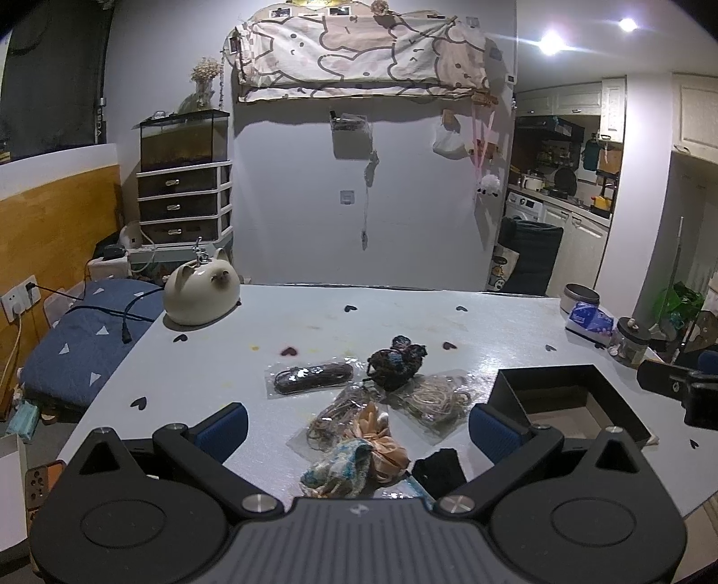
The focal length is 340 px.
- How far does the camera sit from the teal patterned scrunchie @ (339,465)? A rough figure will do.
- 30 cm
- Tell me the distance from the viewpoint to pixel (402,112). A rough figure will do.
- 110 cm
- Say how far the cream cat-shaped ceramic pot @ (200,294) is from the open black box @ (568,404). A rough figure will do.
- 69 cm
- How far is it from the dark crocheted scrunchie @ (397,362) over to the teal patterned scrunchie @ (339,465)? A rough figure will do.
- 20 cm
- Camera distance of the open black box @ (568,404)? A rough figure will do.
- 47 cm
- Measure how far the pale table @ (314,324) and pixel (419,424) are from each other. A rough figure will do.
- 31 cm
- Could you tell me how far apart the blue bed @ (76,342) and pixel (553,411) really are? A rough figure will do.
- 110 cm
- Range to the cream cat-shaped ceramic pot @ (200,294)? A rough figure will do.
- 59 cm
